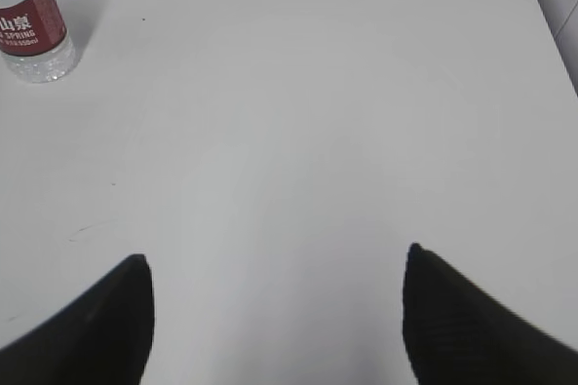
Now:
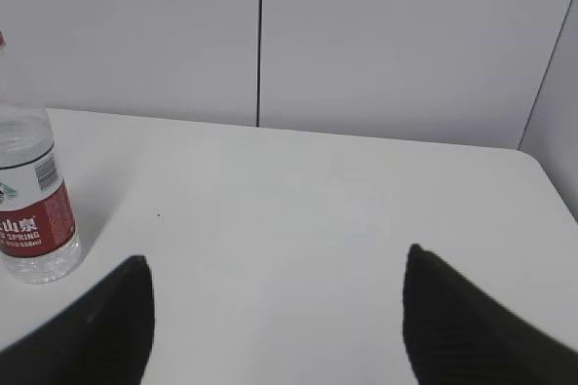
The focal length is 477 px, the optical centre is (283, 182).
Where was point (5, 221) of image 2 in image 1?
[0, 20]
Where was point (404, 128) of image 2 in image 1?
out of view
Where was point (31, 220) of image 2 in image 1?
[24, 18]
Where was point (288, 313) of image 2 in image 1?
[270, 105]
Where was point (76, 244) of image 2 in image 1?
[69, 45]
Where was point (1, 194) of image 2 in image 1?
out of view
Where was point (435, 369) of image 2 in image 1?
on the gripper
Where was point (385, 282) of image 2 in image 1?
[359, 78]
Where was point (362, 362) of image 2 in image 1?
[334, 141]
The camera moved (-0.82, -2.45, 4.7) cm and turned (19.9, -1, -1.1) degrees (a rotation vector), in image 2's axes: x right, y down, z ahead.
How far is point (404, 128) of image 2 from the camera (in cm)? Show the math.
In image 1: out of view, so can't triangulate
Depth ≈ 68.7 cm
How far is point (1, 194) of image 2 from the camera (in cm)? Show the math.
In image 1: out of view, so can't triangulate
Depth ≈ 35.4 cm
